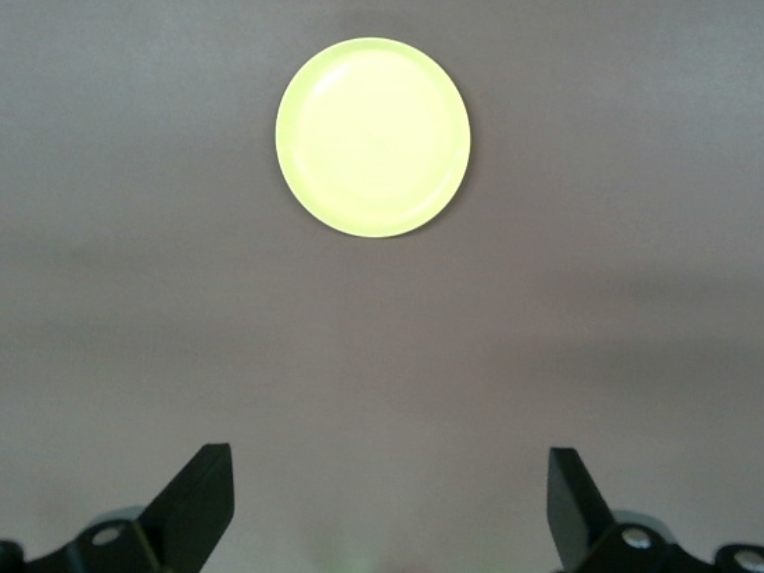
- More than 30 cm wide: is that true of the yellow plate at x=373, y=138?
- No
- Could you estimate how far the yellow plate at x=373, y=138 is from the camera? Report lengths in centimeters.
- 51.6 cm
